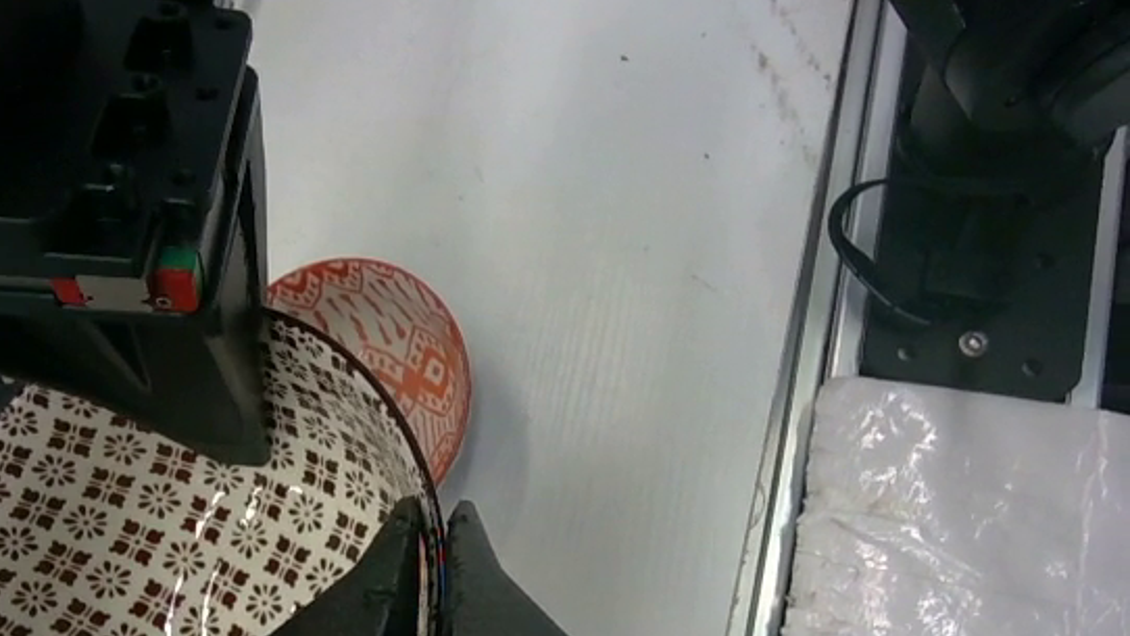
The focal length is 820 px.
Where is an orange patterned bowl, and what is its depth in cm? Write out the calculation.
Location: (401, 347)
Edge pixels: (318, 260), (467, 421)
Size in the image = sqrt((467 - 318)^2 + (421 - 260)^2) = 219 px
Actual size: about 8.8 cm
Depth = focal length * actual size / size in the image = 820 * 8.8 / 219 = 32.9 cm
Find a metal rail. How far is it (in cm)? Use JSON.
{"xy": [797, 399], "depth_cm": 31.5}
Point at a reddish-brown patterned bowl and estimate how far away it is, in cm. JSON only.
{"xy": [151, 524], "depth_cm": 19.5}
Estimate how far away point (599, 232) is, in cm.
35.5
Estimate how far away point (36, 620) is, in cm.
17.9
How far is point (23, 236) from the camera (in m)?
0.10
